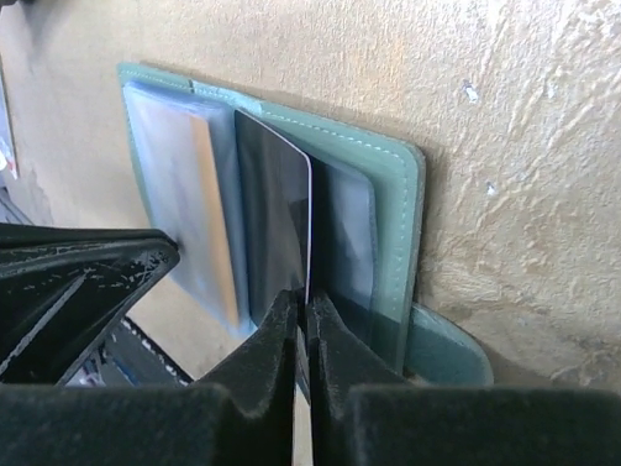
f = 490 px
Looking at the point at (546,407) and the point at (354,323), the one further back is the point at (354,323).
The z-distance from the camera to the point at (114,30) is nine inches.
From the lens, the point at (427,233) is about five inches away.
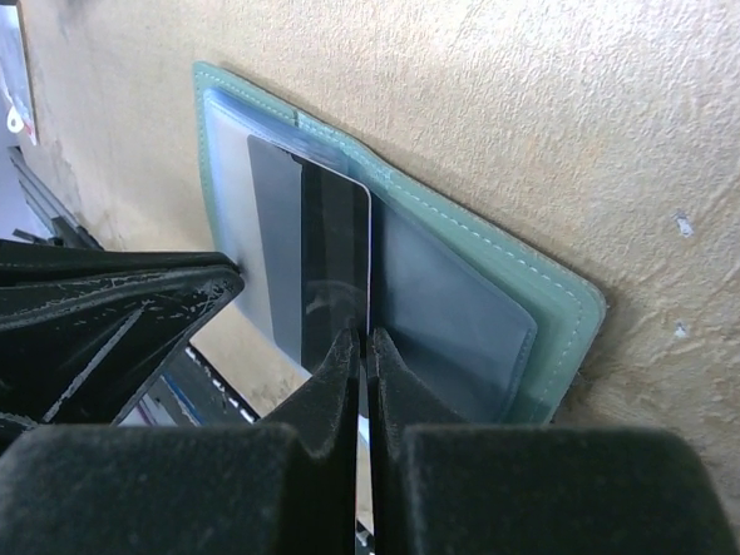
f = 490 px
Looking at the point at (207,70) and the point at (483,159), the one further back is the point at (207,70).
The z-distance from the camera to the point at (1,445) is six inches.
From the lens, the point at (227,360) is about eleven inches away.
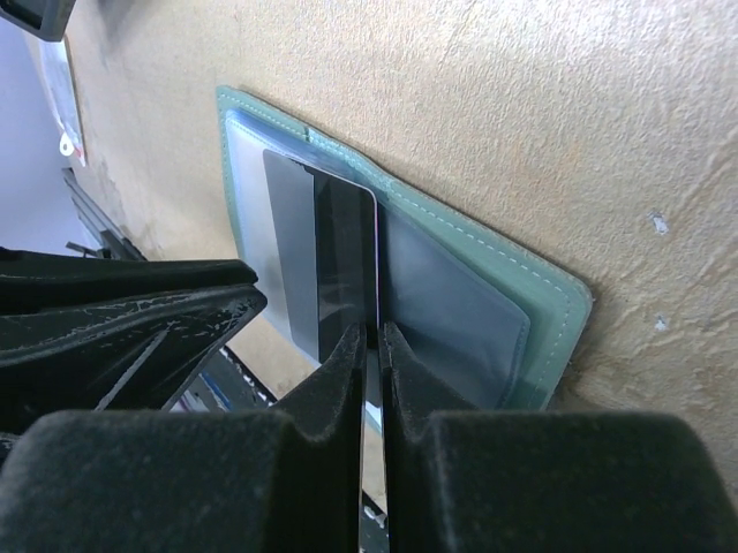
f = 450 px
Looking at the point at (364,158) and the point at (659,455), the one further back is the point at (364,158).
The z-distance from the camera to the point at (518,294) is four inches.
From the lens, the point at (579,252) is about four inches away.
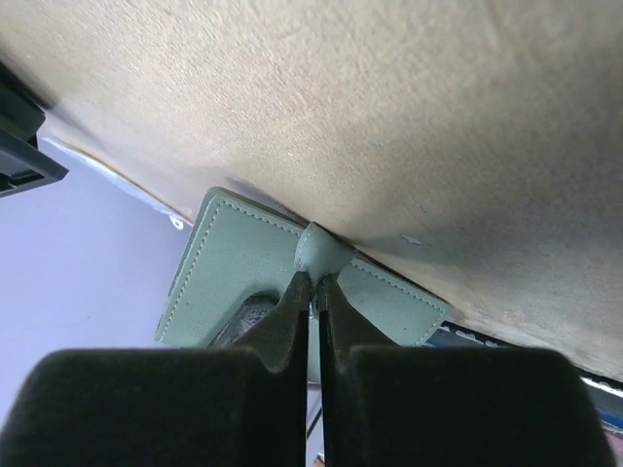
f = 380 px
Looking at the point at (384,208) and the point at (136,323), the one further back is the point at (136,323).
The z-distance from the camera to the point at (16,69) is six inches.
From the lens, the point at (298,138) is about three inches away.
